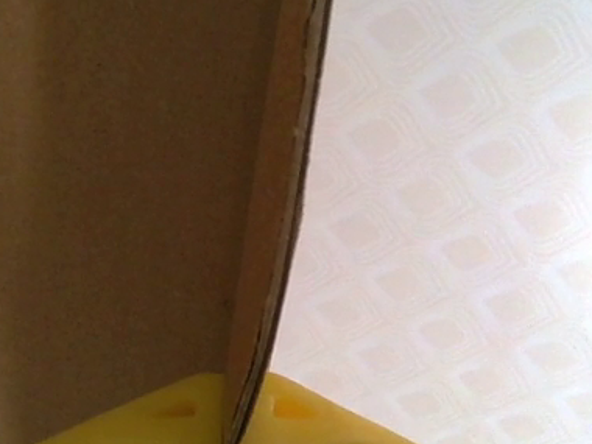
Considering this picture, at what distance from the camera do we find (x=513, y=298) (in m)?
0.413

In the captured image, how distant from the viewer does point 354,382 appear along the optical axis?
0.460 metres

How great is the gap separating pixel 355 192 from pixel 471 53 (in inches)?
4.15

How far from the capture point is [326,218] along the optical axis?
40.7 centimetres

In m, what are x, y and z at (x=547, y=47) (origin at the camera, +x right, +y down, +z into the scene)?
(0.136, -0.095, 0.348)

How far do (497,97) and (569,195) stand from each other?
0.246 ft

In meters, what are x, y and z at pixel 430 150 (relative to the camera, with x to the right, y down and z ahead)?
(0.080, -0.043, 0.379)

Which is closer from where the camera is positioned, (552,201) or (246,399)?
(246,399)

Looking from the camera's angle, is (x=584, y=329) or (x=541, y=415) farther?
(x=541, y=415)

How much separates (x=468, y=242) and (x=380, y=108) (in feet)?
0.339

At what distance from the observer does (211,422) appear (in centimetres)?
7.8

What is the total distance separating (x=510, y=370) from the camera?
436 mm

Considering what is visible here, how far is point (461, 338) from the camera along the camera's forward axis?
43.1cm

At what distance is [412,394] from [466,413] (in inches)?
1.60

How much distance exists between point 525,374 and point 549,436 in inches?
2.28

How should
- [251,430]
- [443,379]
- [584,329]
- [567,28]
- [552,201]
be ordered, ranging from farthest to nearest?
[443,379], [584,329], [552,201], [567,28], [251,430]

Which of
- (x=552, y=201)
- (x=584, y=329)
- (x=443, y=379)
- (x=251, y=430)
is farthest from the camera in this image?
(x=443, y=379)

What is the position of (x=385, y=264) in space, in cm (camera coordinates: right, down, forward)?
(5.8, 2.8, 41.5)

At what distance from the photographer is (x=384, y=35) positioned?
0.355 m

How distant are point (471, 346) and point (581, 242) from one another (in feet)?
0.327

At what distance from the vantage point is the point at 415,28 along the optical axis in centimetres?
35.1

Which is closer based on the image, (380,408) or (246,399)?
(246,399)

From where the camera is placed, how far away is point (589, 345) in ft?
1.377
